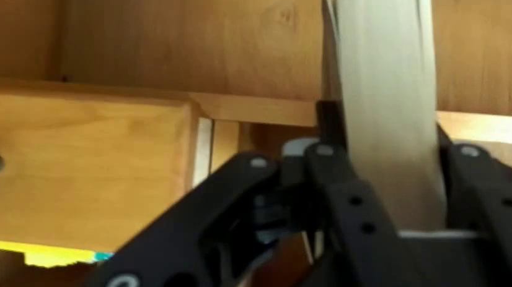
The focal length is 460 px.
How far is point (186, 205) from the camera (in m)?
0.102
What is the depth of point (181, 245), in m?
0.090
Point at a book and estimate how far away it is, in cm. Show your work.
Location: (380, 77)
Endpoints: (342, 102), (436, 96)
Apparent size = sqrt((436 - 342)^2 + (102 - 96)^2) = 94 px
True size: about 3.1 cm
Depth = focal length * true size / apparent size = 460 * 3.1 / 94 = 15.2 cm
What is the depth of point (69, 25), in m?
0.478
